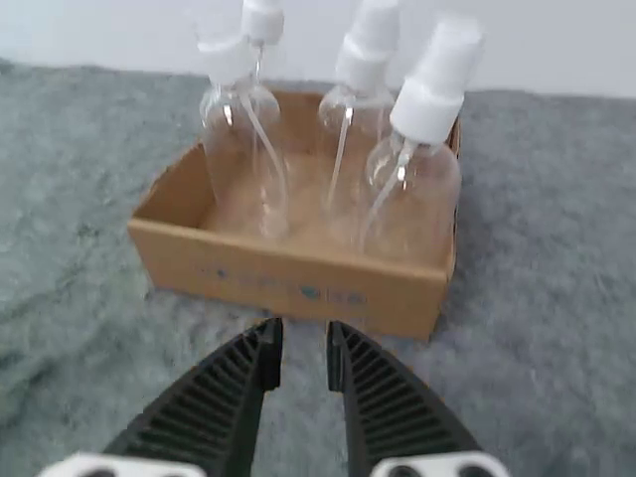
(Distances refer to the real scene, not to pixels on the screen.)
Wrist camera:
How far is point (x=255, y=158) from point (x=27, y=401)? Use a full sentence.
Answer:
The actual distance between point (x=255, y=158) and point (x=27, y=401) is close to 159 mm.
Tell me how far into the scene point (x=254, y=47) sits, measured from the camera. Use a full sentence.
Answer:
The estimated depth of point (x=254, y=47) from the camera is 248 mm.
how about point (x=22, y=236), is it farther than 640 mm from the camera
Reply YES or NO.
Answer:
NO
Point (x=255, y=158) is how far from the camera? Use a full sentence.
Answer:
In this image, the depth of point (x=255, y=158) is roughly 243 mm.
